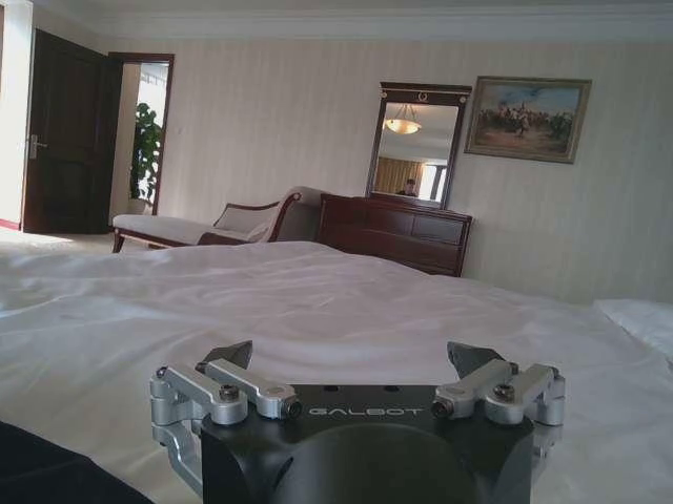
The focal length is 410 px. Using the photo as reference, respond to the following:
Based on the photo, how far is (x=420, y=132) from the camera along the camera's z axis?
345.5cm

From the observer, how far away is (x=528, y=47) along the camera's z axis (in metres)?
3.148

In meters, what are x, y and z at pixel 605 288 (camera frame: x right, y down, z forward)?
(2.035, 0.251, 3.054)

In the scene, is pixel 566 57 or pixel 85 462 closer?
pixel 85 462

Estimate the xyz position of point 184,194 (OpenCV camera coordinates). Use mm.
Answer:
(-1577, -641, 4387)

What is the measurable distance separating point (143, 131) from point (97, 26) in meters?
1.213

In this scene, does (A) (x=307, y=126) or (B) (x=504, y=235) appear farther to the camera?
(A) (x=307, y=126)

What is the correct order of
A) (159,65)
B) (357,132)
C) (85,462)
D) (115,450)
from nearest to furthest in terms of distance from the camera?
(85,462), (115,450), (357,132), (159,65)

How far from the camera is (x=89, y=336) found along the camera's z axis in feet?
1.427

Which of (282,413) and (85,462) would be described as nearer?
(282,413)

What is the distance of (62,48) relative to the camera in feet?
13.604

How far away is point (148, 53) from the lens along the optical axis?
14.648 feet

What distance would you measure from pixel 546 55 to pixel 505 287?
1.808 meters

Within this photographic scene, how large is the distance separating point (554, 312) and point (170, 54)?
461.8 cm

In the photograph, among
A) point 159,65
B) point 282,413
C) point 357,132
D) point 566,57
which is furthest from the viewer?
point 159,65

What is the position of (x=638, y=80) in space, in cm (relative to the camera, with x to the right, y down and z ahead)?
(217.6, -124.2, 290.9)

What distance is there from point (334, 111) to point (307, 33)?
78.9 centimetres

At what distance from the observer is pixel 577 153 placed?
3071mm

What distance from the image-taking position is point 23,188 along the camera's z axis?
406.7 cm

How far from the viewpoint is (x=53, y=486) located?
0.775ft

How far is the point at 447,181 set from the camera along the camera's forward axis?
3.381 metres

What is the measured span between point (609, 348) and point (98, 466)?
84.0cm

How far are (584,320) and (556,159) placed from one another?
8.230 ft
